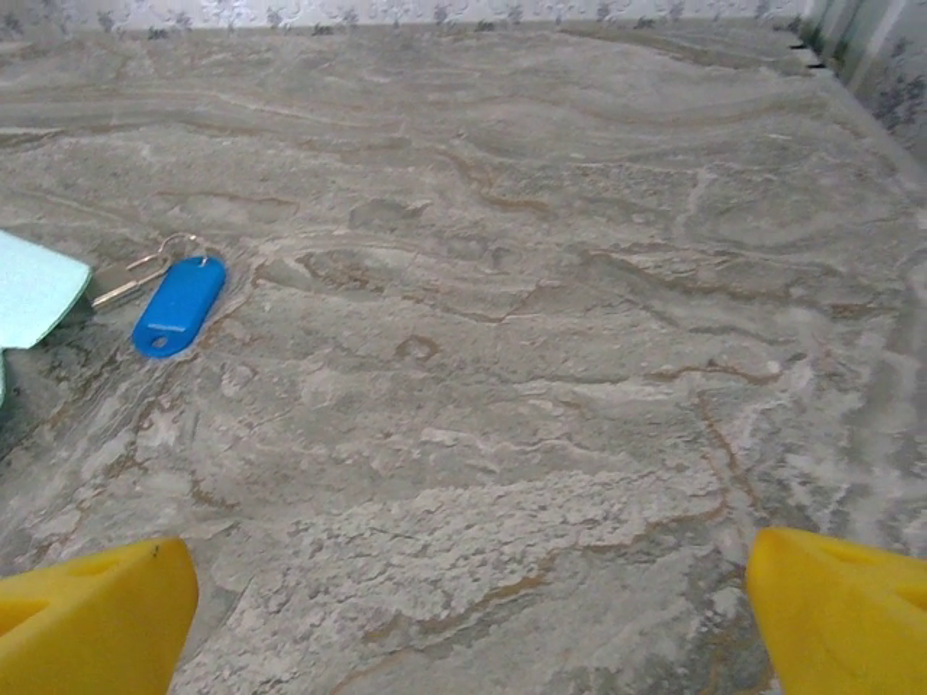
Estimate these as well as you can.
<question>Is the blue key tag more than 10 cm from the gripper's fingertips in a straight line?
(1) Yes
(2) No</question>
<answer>1</answer>
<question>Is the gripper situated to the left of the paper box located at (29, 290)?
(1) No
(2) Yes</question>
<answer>1</answer>
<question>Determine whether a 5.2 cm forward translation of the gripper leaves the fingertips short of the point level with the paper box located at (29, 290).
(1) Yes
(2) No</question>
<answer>1</answer>
